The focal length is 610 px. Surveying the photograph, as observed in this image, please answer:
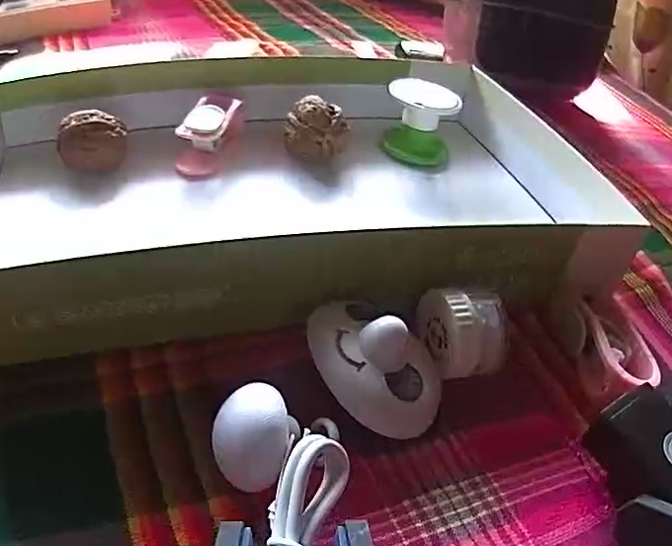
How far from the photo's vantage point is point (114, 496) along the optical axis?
0.135 metres

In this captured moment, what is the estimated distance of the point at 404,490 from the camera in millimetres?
149

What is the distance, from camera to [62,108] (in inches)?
9.89

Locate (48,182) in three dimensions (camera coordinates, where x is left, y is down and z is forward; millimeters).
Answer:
(117, -42, 232)

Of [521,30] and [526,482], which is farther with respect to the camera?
[521,30]

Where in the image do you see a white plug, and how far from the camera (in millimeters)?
(253,440), 131 millimeters

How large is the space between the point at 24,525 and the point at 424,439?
0.108 m

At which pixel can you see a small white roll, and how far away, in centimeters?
(461, 332), 16.5 centimeters

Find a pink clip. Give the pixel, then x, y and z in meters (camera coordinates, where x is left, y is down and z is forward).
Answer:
(209,134), at (0.049, -0.056, 0.236)

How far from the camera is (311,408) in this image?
0.541 ft

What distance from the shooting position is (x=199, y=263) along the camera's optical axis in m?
0.157

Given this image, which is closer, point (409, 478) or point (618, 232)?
point (409, 478)

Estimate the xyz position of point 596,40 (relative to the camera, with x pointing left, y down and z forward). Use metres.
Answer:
(-0.174, -0.162, 0.364)

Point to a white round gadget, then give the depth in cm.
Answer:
[372,371], 15.2 cm

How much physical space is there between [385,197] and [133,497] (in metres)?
0.162

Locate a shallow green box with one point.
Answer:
(253,297)

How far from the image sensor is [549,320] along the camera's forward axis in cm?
21.2

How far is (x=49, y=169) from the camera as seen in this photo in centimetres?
23.9

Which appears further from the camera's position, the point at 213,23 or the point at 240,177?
the point at 213,23

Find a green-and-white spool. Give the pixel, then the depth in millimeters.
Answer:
(421, 119), 270 millimeters

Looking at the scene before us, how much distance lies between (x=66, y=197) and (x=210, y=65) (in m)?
0.091

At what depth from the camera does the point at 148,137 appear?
0.876ft

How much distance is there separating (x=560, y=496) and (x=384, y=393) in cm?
6.0
